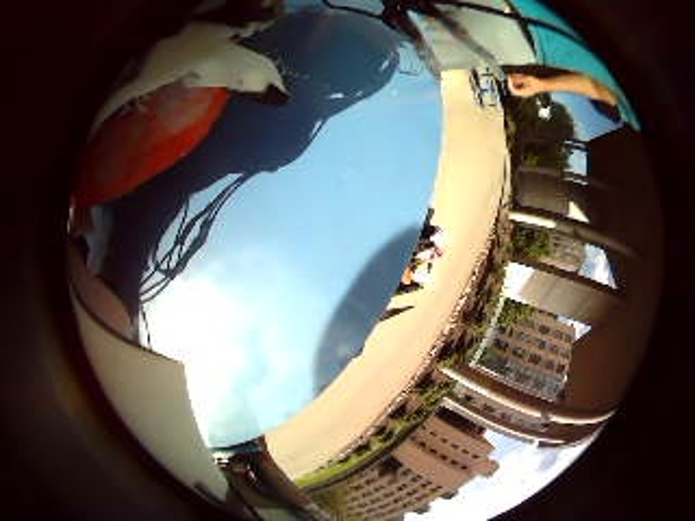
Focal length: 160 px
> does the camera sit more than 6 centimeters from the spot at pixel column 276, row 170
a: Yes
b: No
a
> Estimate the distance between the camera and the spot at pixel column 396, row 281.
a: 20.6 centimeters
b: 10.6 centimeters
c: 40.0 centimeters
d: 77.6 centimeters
a
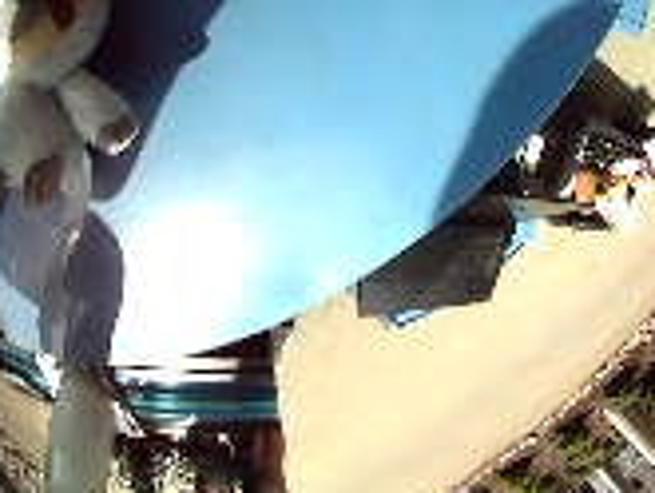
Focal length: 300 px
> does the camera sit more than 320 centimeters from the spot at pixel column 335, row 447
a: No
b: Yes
a
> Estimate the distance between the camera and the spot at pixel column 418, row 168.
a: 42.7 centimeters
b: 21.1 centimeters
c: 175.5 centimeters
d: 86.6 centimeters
b
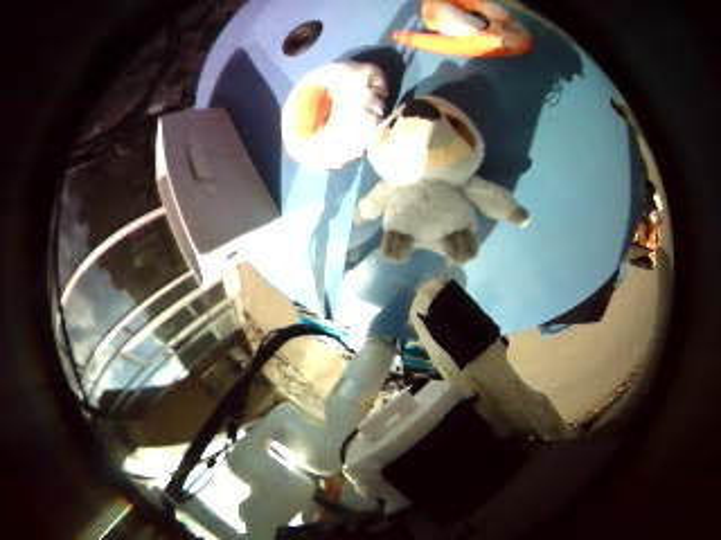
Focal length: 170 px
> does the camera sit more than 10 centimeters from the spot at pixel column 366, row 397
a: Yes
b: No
a
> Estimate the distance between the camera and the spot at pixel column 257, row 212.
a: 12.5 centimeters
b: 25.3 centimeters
b
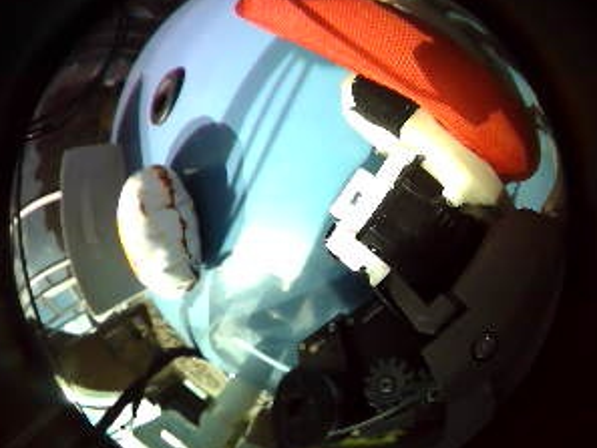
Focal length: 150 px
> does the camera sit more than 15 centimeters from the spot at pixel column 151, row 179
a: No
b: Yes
a
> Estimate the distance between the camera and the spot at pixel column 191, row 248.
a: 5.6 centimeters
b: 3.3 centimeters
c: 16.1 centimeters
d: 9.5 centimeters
d
